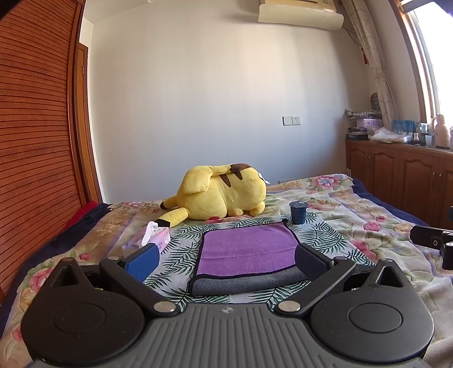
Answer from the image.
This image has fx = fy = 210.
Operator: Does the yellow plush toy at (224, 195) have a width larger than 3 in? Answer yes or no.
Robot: Yes.
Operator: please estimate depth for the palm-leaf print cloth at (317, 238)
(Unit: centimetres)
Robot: It's about 57.5 cm away.
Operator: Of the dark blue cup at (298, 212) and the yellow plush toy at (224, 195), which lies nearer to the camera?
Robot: The dark blue cup, it seems.
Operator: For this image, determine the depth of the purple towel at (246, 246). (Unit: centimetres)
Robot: I'd say 57.3 cm.
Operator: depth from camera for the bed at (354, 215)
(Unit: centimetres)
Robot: It's 71.9 cm away.
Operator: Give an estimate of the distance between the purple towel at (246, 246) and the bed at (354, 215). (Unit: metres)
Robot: The distance is about 0.469 m.
